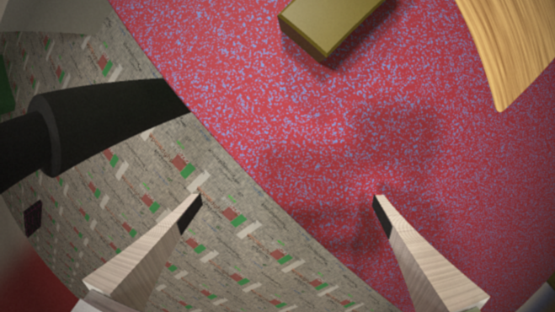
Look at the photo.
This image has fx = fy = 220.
[request] Based on the hand-eye camera, up or down to aim at point <532, 72>?
[reply] up
[request] Between point <456, 220> and point <322, 128>, which sits closer to the tool tip?
[reply] point <322, 128>
[request] Forward distance along the approach axis, fingertips to point <532, 72>? Use metres.
[reply] 0.05m
[request] gripper to point <532, 72>: go left or go right?
[reply] right
